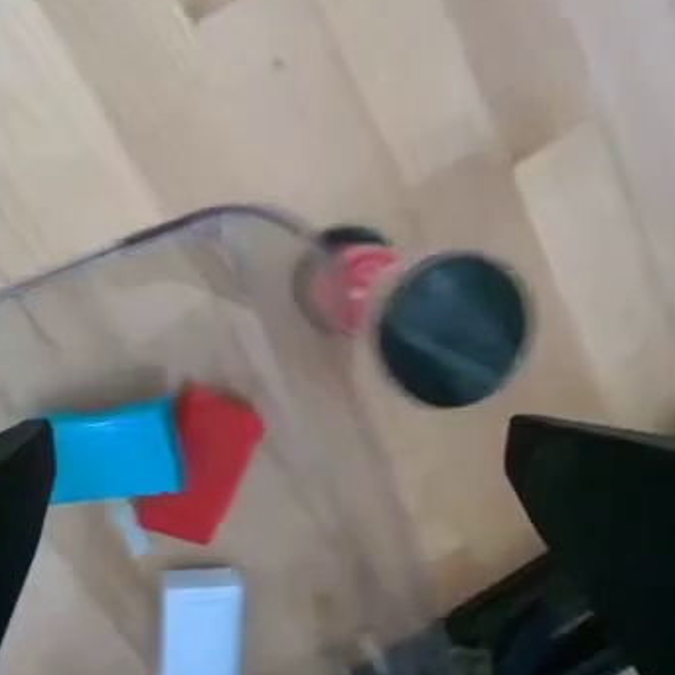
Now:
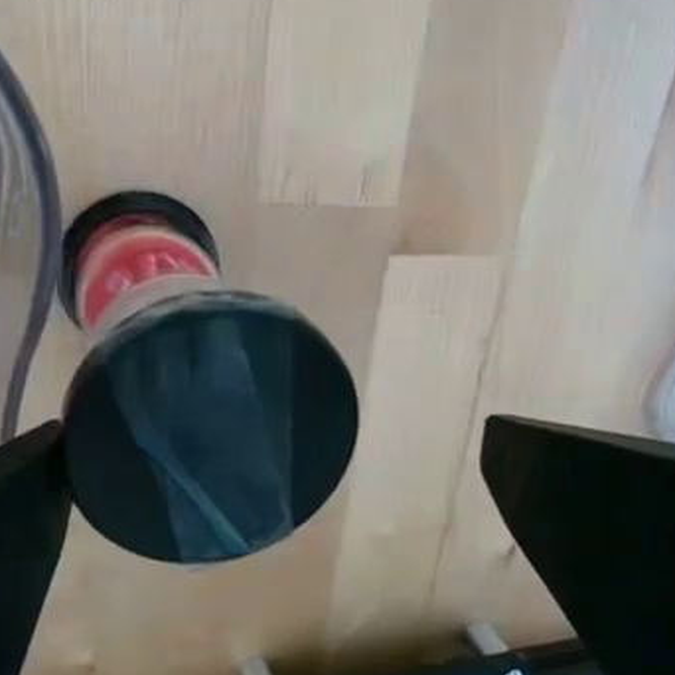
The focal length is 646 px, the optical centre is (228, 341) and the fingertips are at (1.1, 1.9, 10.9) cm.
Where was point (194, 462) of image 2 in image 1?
[455, 345]
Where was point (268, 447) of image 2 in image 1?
[486, 324]
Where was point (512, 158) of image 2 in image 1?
[560, 55]
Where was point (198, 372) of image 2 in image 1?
[428, 304]
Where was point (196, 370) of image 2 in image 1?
[427, 303]
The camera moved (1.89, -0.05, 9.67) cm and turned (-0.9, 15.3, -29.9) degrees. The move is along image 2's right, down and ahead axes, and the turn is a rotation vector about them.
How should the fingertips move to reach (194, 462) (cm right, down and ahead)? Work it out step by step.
Same point in image 1: (455, 345)
Lens distortion: small
Corrected for the turn = (455, 345) rotated by (0.9, -15.3, 29.9) degrees = (254, 399)
Parallax in y = 399 - 462 = -63 px
Pixels from centre = 399 - 341 = 58 px
Depth = (focal length * move down - pixels from centre * move ahead) / parallax = (646 * (-0.05) - 58 * 9.67) / (-63) = (-32.3 - 560.86) / (-63) = -593.16 / (-63) = 9.4 cm
Right of the camera = (x - centre x) * depth / focal length = (194 - 228) * 9.4 / 646 = -0.5 cm
Down from the camera = (y - centre y) * depth / focal length = (462 - 341) * 9.4 / 646 = 1.8 cm
Offset = (right, down, depth) - fingertips = (-0.5, 1.8, 9.4) - (1.1, 1.9, 10.9) = (-1.6, -0.1, -1.5) cm
Would closing now pinch that exact spot? yes
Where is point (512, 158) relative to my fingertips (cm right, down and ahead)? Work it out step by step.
Same point in image 1: (560, 55)
Lens distortion: small
Corrected for the turn = (560, 55) rotated by (0.9, -15.3, 29.9) degrees = (458, 217)
Parallax in y = 217 - 158 = 59 px
Pixels from centre = 217 - 341 = -124 px
Depth = (focal length * move down - pixels from centre * move ahead) / parallax = (646 * (-0.05) - (-124) * 9.67) / 59 = (-32.3 - (-1199.08)) / 59 = 1166.78 / 59 = 19.8 cm
Right of the camera = (x - centre x) * depth / focal length = (512 - 228) * 19.8 / 646 = 8.7 cm
Down from the camera = (y - centre y) * depth / focal length = (158 - 341) * 19.8 / 646 = -5.6 cm
Offset = (right, down, depth) - fingertips = (8.7, -5.6, 19.8) - (1.1, 1.9, 10.9) = (7.6, -7.5, 8.9) cm
Would closing now pinch that exact spot? no
